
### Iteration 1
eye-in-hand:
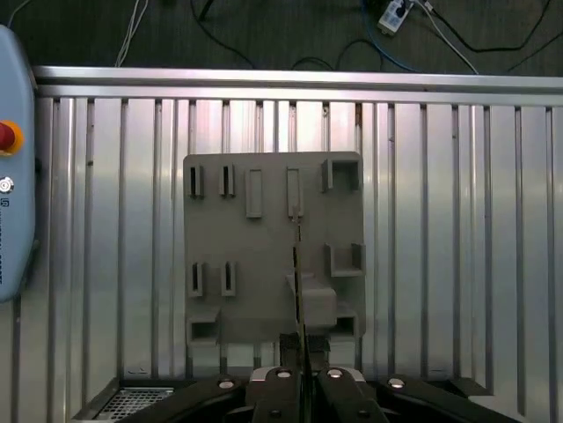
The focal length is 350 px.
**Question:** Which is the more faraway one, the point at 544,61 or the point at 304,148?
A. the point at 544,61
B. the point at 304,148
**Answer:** A

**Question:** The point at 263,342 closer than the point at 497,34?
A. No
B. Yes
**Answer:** B


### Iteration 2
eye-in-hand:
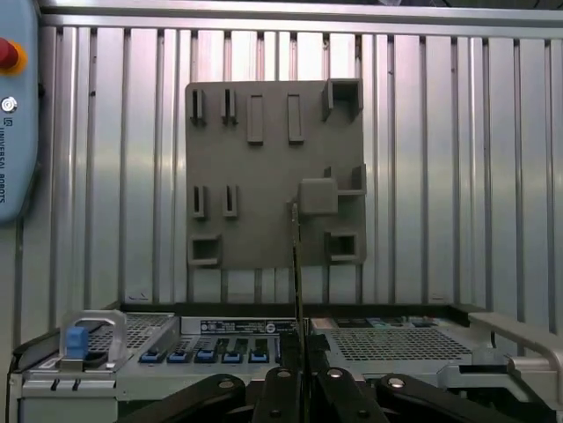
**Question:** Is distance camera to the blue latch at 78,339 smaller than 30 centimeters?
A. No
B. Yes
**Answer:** B

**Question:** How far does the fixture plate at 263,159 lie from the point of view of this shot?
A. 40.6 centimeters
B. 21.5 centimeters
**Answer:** A

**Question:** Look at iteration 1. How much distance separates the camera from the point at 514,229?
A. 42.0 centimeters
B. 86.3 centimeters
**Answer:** A

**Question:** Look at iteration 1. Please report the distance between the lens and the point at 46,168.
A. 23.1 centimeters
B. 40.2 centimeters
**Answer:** B

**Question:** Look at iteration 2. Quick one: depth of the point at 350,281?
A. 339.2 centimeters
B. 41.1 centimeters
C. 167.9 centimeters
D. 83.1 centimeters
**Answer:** B

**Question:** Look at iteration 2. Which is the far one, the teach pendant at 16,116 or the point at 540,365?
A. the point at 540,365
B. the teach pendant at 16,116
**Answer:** B

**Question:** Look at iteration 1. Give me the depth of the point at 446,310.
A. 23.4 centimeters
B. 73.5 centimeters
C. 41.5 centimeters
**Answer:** C

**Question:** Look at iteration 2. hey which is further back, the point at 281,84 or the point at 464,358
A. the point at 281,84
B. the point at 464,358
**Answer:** A

